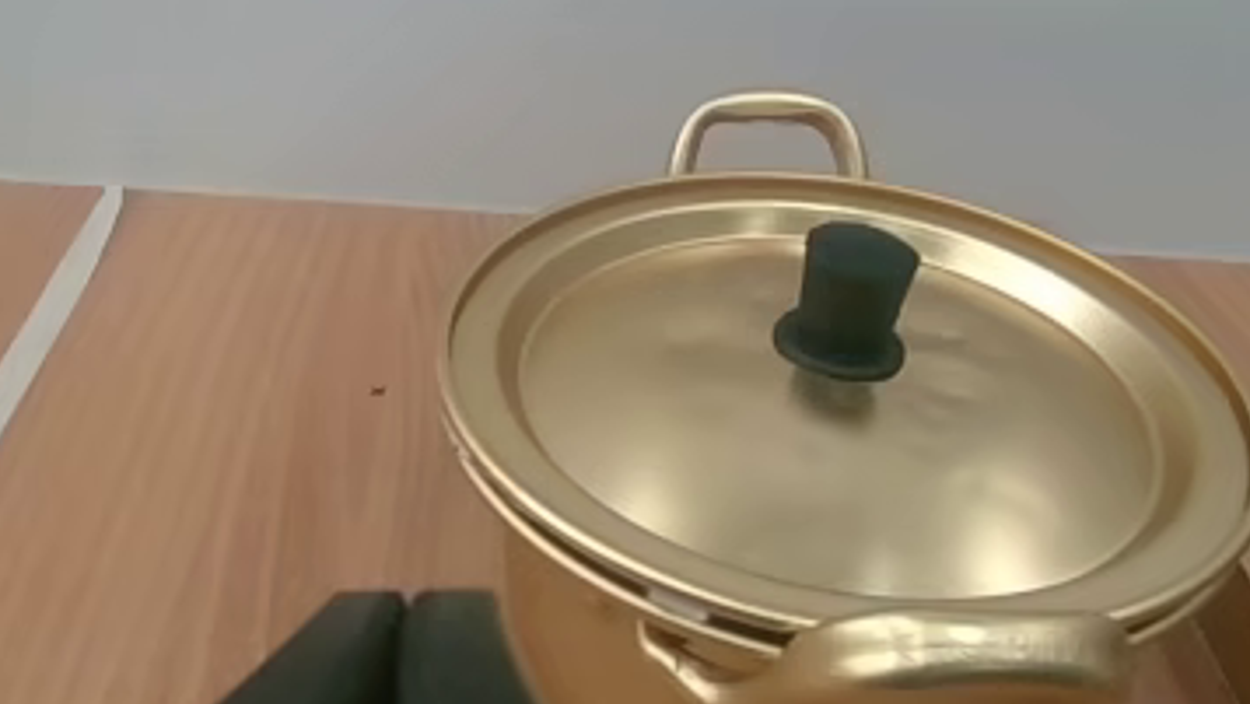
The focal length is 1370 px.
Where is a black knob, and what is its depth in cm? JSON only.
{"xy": [849, 302], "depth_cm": 27.8}
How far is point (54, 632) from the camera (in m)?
0.31
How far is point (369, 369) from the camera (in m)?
0.42
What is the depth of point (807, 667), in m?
0.22
